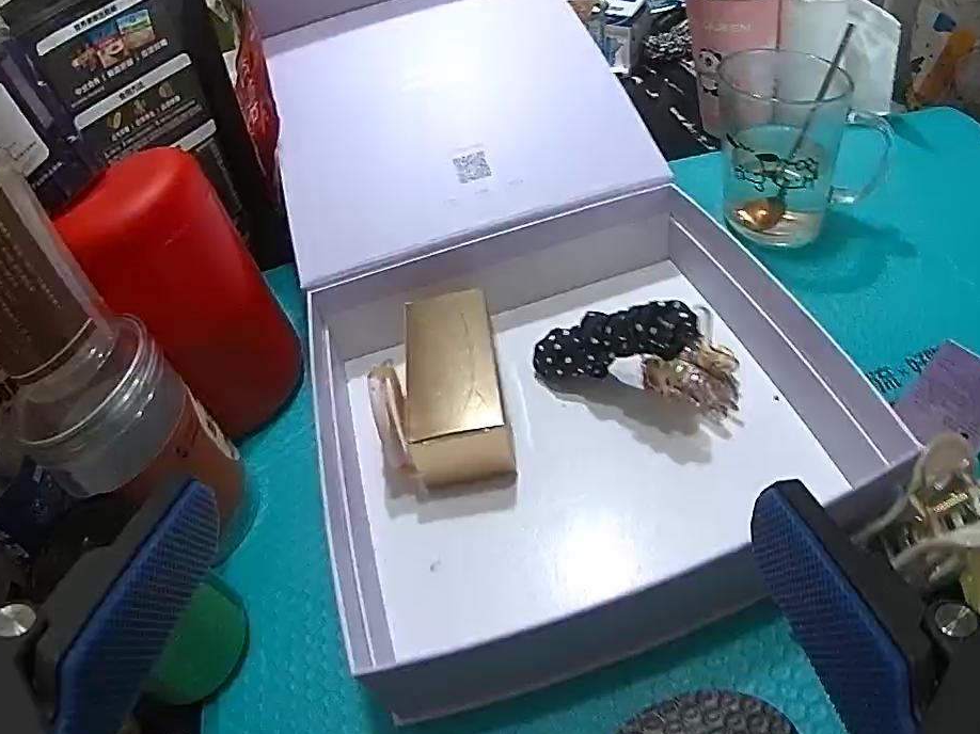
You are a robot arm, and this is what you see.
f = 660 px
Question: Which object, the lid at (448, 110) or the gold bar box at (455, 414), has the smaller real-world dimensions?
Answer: The gold bar box.

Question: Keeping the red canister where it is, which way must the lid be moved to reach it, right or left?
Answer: Left.

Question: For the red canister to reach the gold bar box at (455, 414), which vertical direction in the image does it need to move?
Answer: Down.

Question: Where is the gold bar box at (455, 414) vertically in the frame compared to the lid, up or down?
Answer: Down.

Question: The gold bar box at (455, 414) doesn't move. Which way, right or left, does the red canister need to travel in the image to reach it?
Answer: Right.

